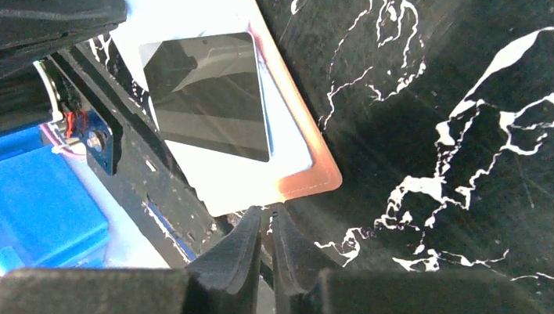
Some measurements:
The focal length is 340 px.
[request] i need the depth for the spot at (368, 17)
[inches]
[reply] 4.3 inches
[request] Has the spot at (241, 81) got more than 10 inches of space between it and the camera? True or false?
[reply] False
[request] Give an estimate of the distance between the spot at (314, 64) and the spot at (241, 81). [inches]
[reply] 1.4 inches
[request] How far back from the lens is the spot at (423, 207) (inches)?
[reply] 4.8 inches
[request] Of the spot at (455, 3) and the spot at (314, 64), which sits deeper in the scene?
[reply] The spot at (314, 64)
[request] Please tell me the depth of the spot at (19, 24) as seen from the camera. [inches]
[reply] 4.8 inches
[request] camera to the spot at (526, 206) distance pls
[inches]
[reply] 4.0 inches
